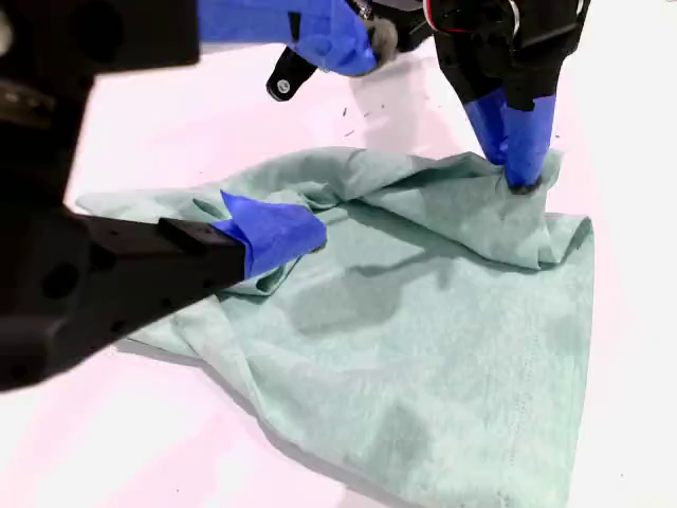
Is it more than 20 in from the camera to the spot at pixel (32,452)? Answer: No.
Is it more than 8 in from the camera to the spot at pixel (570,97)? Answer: Yes.
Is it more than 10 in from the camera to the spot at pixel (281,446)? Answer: No.
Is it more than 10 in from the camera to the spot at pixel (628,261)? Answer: No.
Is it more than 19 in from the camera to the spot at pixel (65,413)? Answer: No.
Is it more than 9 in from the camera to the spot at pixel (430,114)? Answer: Yes.
